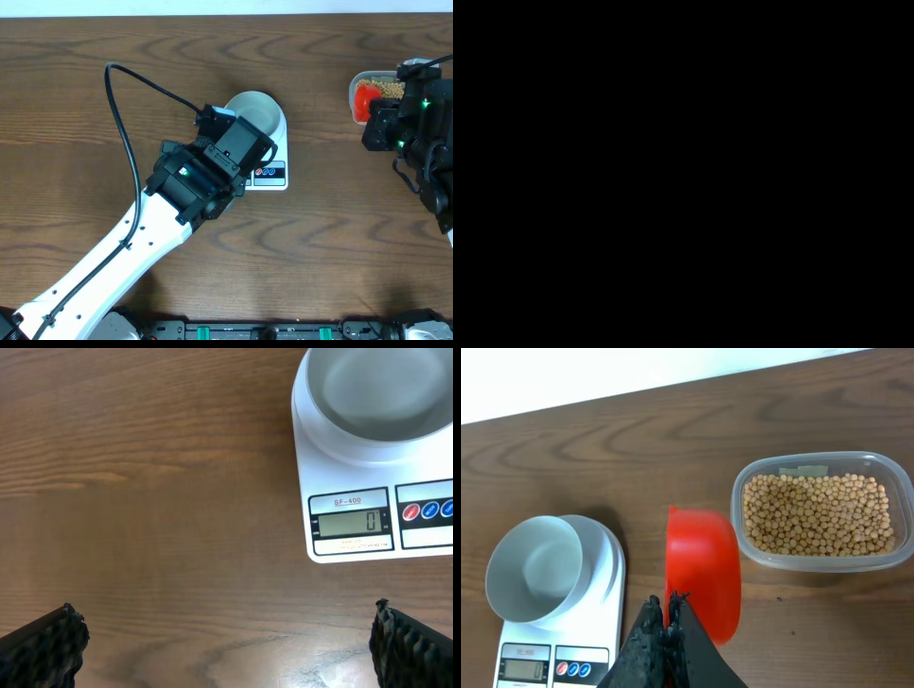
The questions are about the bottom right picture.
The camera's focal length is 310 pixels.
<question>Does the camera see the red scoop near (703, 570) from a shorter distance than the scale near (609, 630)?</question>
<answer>Yes.</answer>
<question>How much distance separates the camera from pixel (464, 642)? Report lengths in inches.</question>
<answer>About 15.0 inches.</answer>
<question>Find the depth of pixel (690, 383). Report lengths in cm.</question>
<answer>About 49.9 centimetres.</answer>
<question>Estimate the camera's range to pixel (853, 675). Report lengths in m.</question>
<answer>About 0.305 metres.</answer>
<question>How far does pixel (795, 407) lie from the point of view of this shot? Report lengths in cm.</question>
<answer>About 44.3 centimetres.</answer>
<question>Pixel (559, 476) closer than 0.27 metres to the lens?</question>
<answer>No.</answer>
